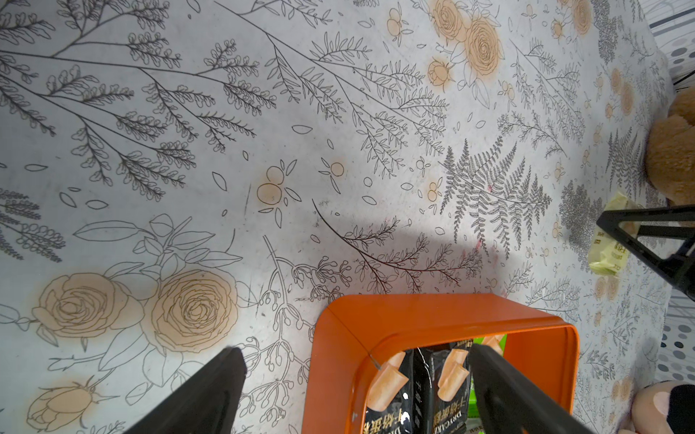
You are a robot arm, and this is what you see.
Operator: Would it be wrong to say the pale yellow packet at (x=609, y=255) is in the right half of the picture? Format: JSON
Robot: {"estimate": "no"}
Operator: If I slice the image with a vertical cut through the gripper, which piece, right or left, would not contain the pale yellow packet at (x=609, y=255)? Format: JSON
Robot: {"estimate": "left"}
